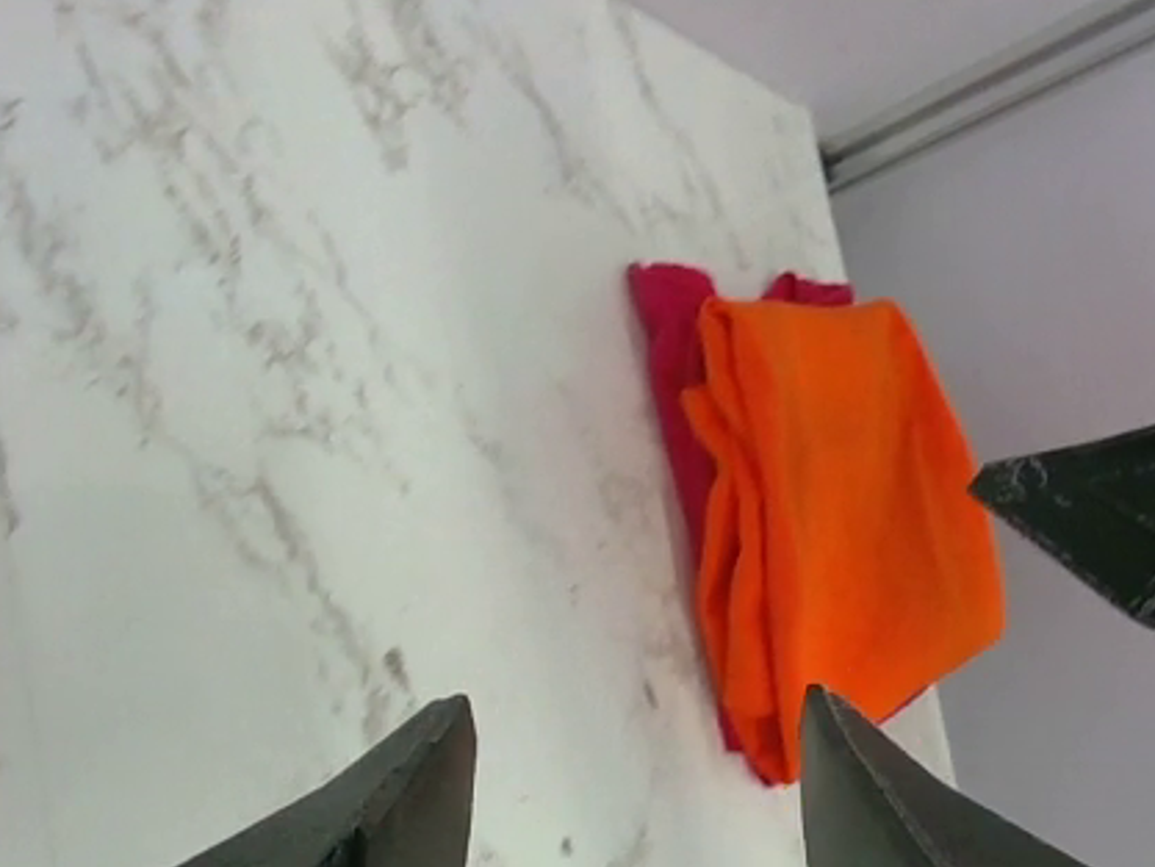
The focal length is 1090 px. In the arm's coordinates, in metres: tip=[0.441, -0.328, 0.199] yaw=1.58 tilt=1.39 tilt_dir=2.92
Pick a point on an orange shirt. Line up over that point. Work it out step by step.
Orange shirt: pixel (840, 530)
Where the gripper would land: (56, 861)
Offset right in the picture: about 0.289 m
Offset up in the picture: about 0.176 m
Picture right, in the arm's axes = (cos(yaw), sin(yaw)) = (cos(1.58), sin(1.58)) = (-0.009, 1.000)
Picture up, in the arm's axes = (-sin(yaw), cos(yaw)) = (-1.000, -0.009)
Move = offset right * picture right + offset up * picture up = 0.289 * (-0.009, 1.000) + 0.176 * (-1.000, -0.009) = (-0.179, 0.287) m
New position = tip + move = (0.441, -0.328) + (-0.179, 0.287) = (0.262, -0.041) m
Length of the move = sqrt((-0.179)^2 + 0.287^2) = 0.338 m
Already lined up (within 0.02 m)? 0.338 >= 0.02, so no
